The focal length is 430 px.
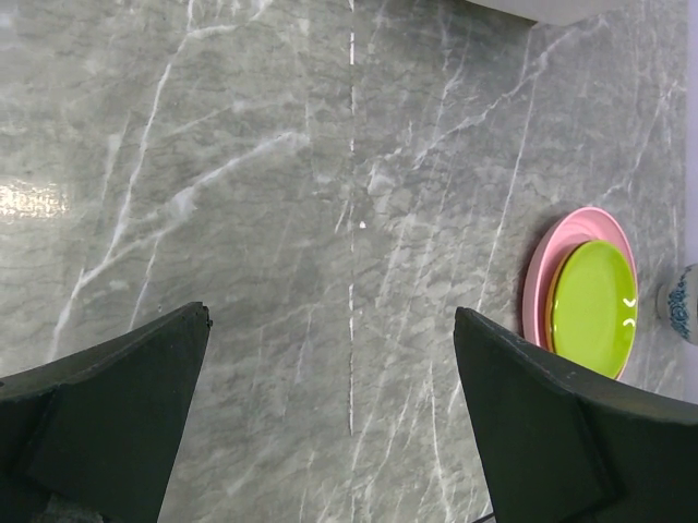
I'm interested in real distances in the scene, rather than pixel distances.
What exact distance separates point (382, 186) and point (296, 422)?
173 mm

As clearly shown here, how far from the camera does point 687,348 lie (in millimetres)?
641

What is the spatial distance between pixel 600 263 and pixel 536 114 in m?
0.168

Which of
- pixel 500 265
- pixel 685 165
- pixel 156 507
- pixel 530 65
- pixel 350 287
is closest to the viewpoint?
pixel 156 507

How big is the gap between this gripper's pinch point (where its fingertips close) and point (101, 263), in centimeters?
13.6

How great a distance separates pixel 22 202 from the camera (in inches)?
7.73

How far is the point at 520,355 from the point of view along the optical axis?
9.8cm

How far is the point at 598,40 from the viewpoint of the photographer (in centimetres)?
48.3

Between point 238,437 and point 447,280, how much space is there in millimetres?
198

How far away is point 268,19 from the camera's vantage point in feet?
0.860

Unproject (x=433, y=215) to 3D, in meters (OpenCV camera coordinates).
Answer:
(0.069, -0.039, 0.340)

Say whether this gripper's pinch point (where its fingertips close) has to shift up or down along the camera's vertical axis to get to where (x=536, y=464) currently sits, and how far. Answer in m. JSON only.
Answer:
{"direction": "down", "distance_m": 0.022}

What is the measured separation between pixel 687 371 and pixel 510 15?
59.9 cm

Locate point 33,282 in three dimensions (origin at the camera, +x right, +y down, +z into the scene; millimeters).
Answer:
(-148, 9, 199)

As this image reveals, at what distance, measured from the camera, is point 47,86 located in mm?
201

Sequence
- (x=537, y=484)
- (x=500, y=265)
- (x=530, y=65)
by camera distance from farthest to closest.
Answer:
(x=530, y=65) → (x=500, y=265) → (x=537, y=484)

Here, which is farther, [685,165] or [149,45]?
[685,165]

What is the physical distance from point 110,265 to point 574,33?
0.503m

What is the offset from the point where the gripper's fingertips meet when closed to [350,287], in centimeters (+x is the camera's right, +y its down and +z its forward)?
(0.8, -0.2, 14.8)

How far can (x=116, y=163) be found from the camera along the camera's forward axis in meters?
0.217

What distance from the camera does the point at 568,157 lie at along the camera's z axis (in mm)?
450

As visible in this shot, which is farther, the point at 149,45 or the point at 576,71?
the point at 576,71

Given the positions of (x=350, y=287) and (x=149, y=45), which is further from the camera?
(x=350, y=287)

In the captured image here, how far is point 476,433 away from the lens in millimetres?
121

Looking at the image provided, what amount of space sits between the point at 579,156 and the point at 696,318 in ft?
0.832

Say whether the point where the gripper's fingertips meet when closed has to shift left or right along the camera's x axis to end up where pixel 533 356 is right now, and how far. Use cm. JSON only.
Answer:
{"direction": "right", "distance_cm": 4.9}

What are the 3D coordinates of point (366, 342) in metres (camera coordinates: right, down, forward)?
(0.014, 0.056, 0.306)
